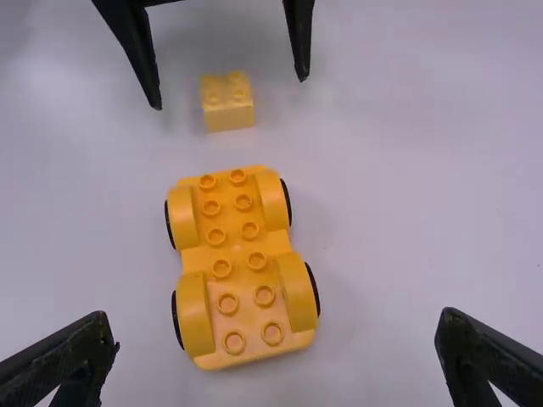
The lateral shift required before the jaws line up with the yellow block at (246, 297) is 0.5 inches left.
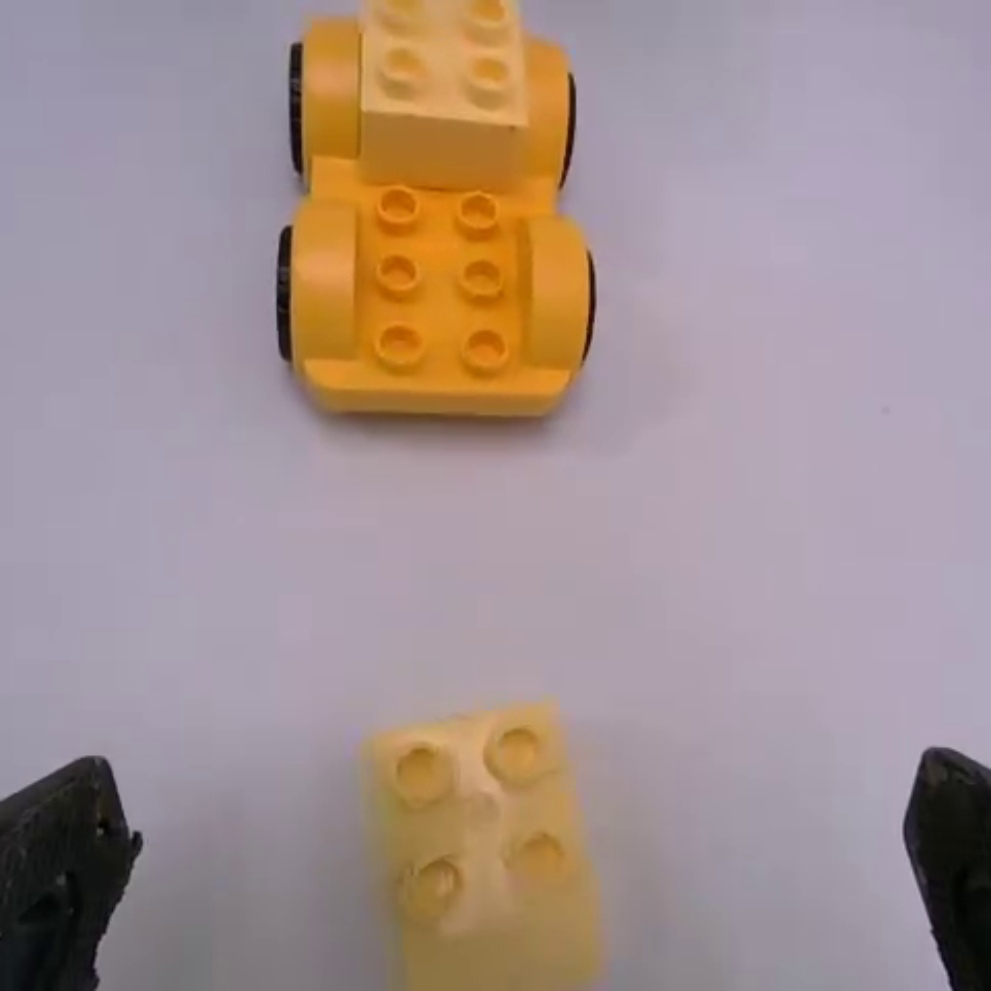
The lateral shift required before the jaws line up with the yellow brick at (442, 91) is 0.6 inches left.
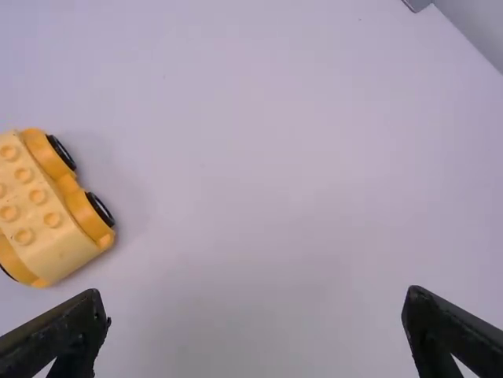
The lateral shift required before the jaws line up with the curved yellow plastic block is 4.4 inches left.
